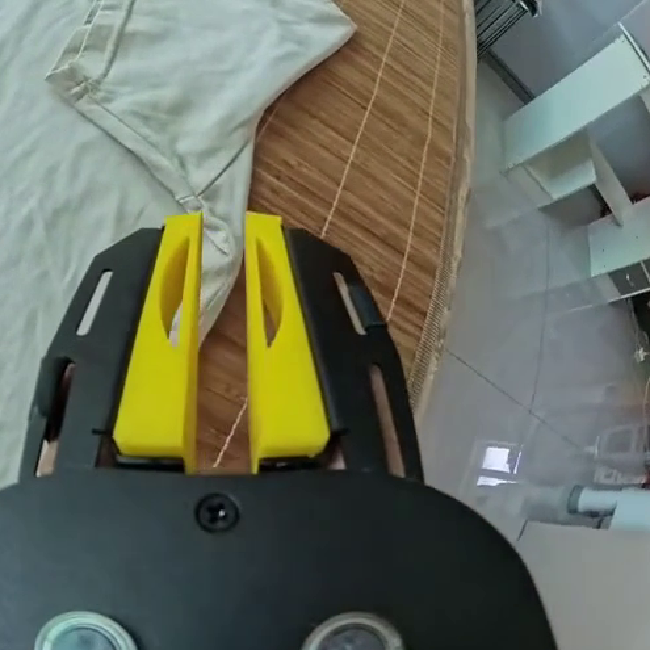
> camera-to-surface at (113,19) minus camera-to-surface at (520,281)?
-1231 mm
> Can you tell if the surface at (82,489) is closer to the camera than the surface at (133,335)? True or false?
true
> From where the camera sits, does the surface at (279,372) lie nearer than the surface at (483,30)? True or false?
true
